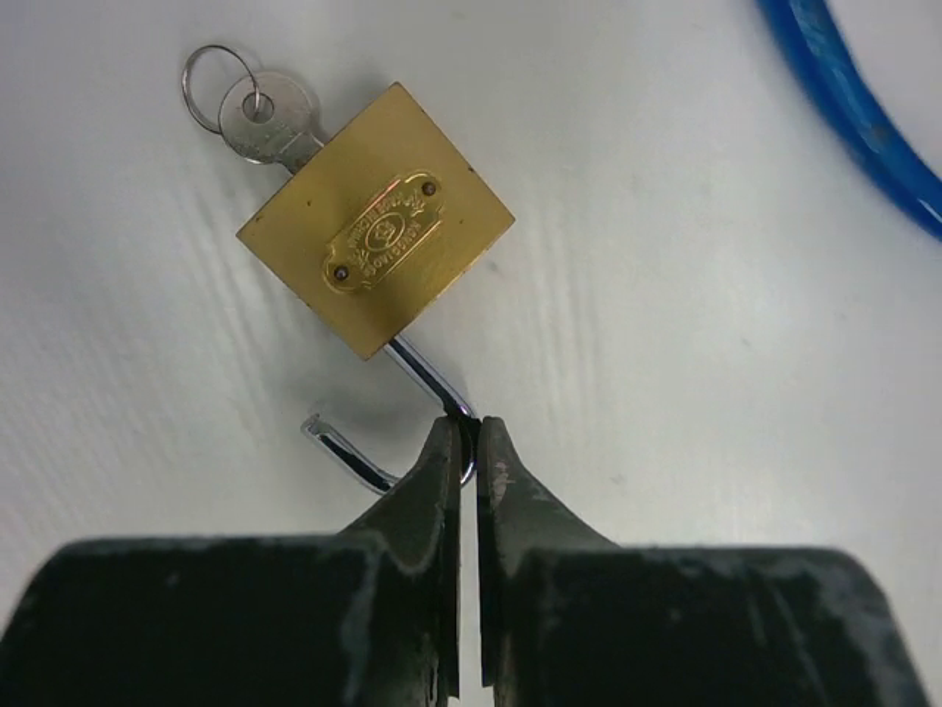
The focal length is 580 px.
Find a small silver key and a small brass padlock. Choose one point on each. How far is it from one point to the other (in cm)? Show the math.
Small silver key: pixel (280, 136), depth ≈ 12.6 cm
Small brass padlock: pixel (380, 221), depth ≈ 11.8 cm
Difference in the image plane ≈ 3.2 cm
Depth difference = 12.6 - 11.8 = 0.8 cm
Total distance = √(difference in the image plane² + depth difference²) = √(3.2² + 0.8²) = 3.3 cm
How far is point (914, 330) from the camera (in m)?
0.18
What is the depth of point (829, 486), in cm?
20.2
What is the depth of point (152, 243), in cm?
13.1
